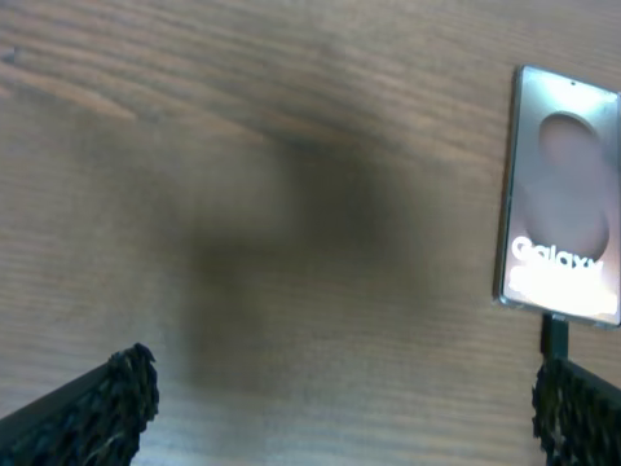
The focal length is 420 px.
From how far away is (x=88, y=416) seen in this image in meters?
0.080

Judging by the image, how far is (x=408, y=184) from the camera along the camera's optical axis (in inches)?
9.47

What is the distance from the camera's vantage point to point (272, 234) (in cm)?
22.2

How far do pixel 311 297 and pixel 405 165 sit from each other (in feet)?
0.314

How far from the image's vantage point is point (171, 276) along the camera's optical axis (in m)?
0.210

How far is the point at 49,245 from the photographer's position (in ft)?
0.679

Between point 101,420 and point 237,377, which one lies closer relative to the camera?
point 101,420

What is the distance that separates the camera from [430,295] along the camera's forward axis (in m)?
0.223

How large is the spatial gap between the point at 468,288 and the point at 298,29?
0.187 metres

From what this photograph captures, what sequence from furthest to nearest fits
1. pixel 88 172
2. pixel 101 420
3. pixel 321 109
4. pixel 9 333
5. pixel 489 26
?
1. pixel 489 26
2. pixel 321 109
3. pixel 88 172
4. pixel 9 333
5. pixel 101 420

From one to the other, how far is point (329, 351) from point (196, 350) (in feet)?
0.207

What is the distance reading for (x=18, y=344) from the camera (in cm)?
19.4

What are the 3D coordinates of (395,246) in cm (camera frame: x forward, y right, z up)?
(22.9, 4.7, -0.8)

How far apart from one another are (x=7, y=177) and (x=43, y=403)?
0.179 metres

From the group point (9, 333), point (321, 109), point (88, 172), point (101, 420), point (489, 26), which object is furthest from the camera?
point (489, 26)

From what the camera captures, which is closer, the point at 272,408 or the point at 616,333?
the point at 272,408

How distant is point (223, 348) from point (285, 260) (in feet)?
0.170

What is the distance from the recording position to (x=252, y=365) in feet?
0.664

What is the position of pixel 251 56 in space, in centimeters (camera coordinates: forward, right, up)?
(25.1, -3.4, 10.4)

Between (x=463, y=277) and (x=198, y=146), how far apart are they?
0.161 meters

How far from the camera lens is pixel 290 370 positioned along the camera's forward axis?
20.4cm

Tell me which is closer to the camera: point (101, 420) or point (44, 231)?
point (101, 420)

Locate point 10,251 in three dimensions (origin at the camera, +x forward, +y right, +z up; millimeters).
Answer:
(204, -136, -9)
